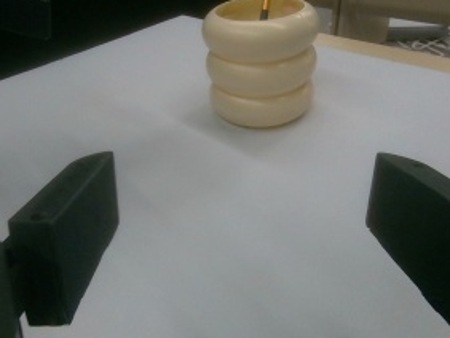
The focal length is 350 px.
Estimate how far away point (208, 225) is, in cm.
23.9
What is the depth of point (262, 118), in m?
0.315
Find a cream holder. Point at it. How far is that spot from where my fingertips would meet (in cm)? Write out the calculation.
Where the fingertips would meet: at (237, 166), depth ≈ 11.2 cm
Cream holder: at (260, 59), depth ≈ 28.3 cm
Ahead = object depth - fingertip depth = 28.3 - 11.2 = 17.1 cm
Right of the fingertips ≈ 3.2 cm
Down from the fingertips ≈ -7.7 cm
Total distance = √(ahead² + right² + down²) = √(17.1² + 3.2² + (-7.7)²) = 19.0 cm
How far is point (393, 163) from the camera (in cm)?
8.6
